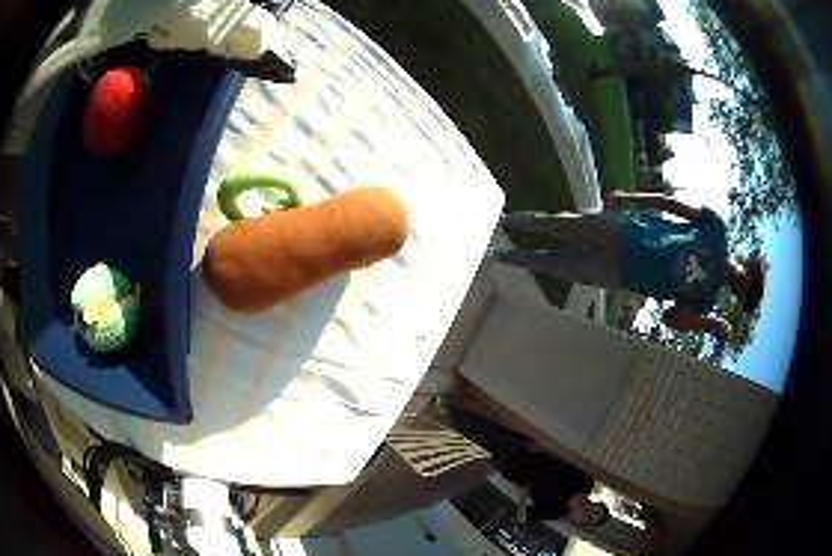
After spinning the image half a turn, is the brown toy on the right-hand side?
yes
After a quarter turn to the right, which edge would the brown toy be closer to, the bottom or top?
top
